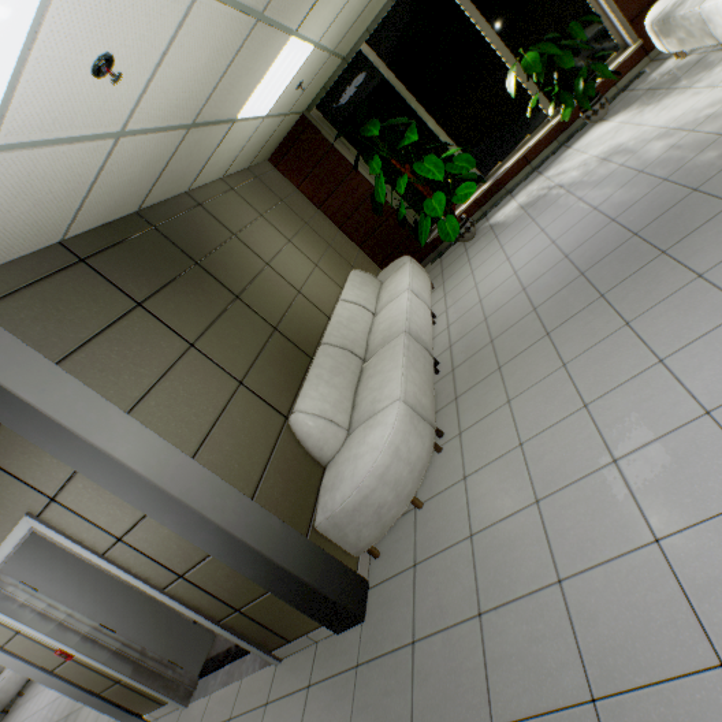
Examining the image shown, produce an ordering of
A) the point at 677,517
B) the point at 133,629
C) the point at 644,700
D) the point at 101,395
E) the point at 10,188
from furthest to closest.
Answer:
the point at 133,629, the point at 101,395, the point at 10,188, the point at 677,517, the point at 644,700

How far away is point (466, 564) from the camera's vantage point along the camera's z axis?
2.74 meters

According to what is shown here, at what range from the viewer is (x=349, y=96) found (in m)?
6.97

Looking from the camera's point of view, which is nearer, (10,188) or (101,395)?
(10,188)

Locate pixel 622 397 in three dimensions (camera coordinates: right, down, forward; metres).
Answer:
(1.59, 0.22, 2.65)

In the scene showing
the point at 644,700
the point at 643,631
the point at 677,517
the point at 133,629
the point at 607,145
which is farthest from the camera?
the point at 607,145

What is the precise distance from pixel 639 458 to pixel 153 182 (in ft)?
13.9

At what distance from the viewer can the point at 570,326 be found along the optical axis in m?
3.50

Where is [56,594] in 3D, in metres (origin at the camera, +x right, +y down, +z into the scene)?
(-2.72, 2.08, 4.01)

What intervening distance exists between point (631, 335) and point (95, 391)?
3.47 meters

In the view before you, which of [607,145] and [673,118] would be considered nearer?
[673,118]

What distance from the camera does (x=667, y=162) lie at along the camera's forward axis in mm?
3997

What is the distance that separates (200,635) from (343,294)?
4241 millimetres

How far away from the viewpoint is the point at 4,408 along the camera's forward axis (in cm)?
245

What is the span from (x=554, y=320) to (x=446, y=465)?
154 cm

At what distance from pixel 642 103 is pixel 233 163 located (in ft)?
17.2

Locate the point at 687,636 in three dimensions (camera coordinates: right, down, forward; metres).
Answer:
(1.24, 1.04, 1.69)

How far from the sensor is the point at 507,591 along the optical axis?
7.87ft

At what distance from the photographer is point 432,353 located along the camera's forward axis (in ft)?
15.9

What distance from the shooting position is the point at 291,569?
9.65ft

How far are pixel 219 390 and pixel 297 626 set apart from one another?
73.4 inches

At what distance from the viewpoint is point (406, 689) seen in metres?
2.49
